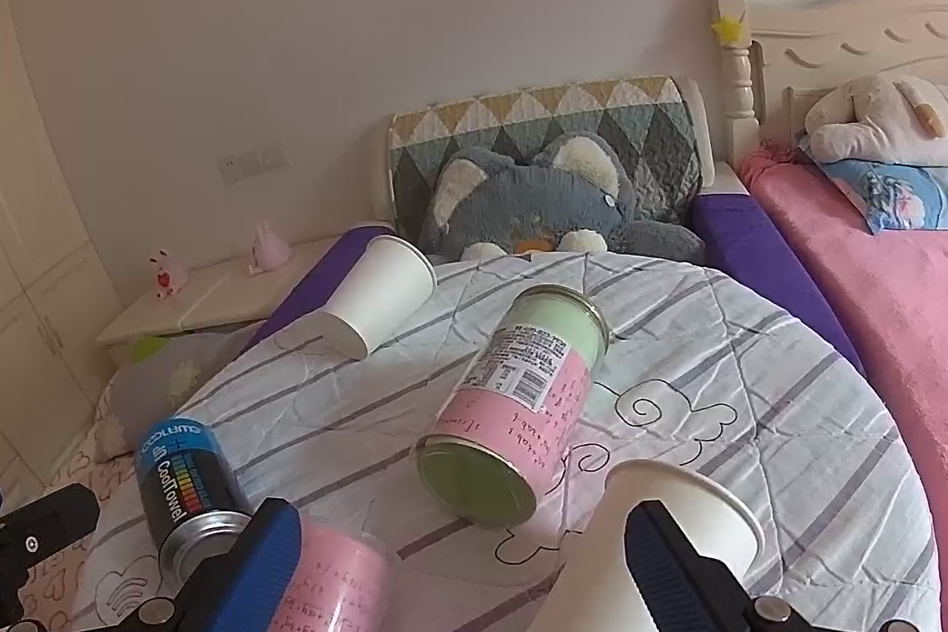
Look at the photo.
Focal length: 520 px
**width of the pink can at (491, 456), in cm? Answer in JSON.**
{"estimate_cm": 6.2}

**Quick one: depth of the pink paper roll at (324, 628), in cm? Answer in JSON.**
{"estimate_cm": 18.2}

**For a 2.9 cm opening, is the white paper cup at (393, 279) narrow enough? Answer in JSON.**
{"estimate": false}

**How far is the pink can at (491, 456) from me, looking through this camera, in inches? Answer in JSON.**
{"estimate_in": 8.7}

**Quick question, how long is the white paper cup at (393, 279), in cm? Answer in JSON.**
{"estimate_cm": 10.7}

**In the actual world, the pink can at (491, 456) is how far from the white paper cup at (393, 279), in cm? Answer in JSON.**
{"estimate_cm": 22.7}

